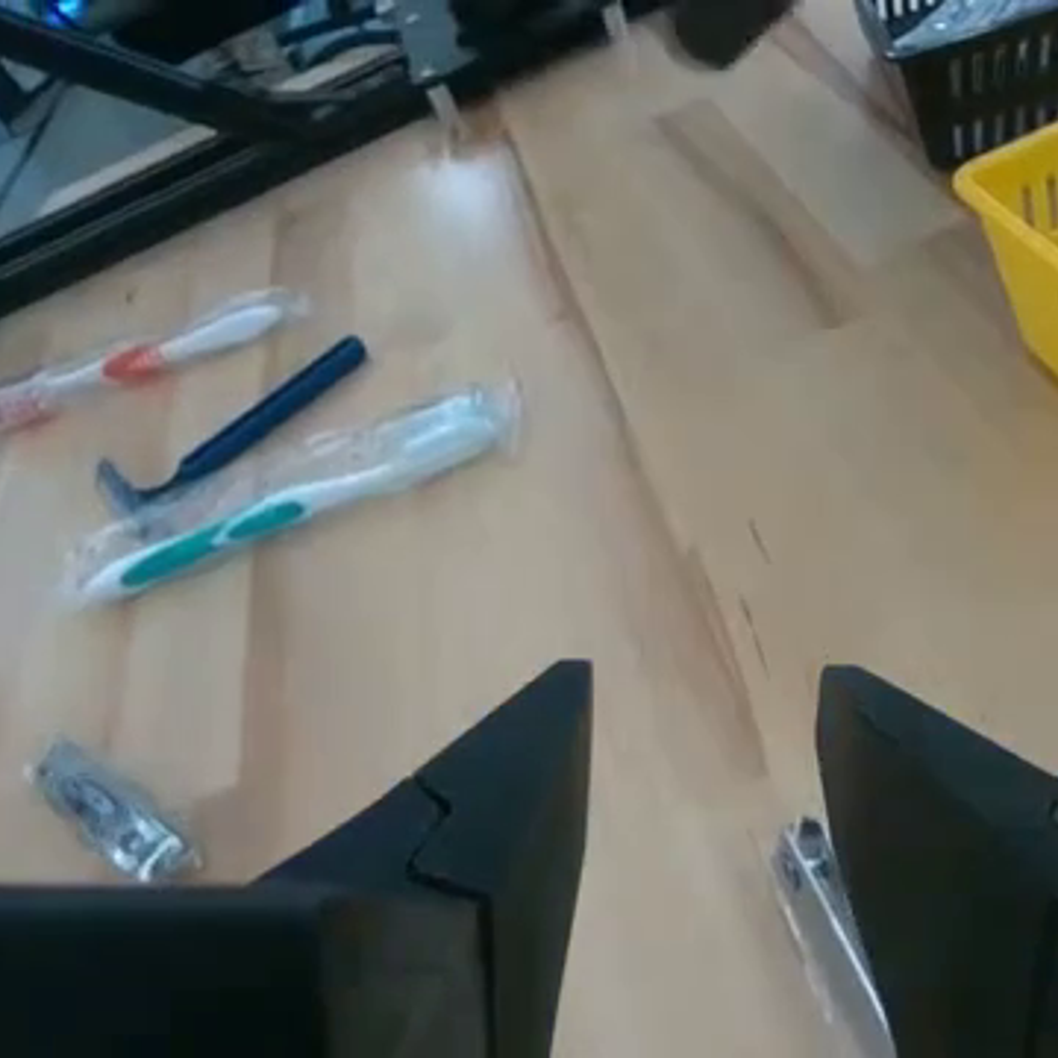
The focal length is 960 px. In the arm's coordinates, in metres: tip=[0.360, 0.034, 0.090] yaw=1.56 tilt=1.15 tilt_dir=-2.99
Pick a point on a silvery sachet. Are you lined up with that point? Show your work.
Silvery sachet: pixel (818, 903)
Spot straight below the gripper: (873, 988)
Gap right in the image ≈ -0.008 m
Gap up in the image ≈ 0.017 m
Image right, in the arm's axes = (cos(yaw), sin(yaw)) = (cos(1.56), sin(1.56)) = (0.011, 1.000)
Image up, in the arm's axes = (-sin(yaw), cos(yaw)) = (-1.000, 0.011)
Move = gap right × image right + gap up × image up = -0.008 × (0.011, 1.000) + 0.017 × (-1.000, 0.011) = (-0.017, -0.008) m
New position = tip + move = (0.360, 0.034) + (-0.017, -0.008) = (0.343, 0.026) m
Distance to move = √((-0.017)² + (-0.008)²) = 0.019 m
Lined up (within 0.02 m)? 0.019 < 0.02, so yes
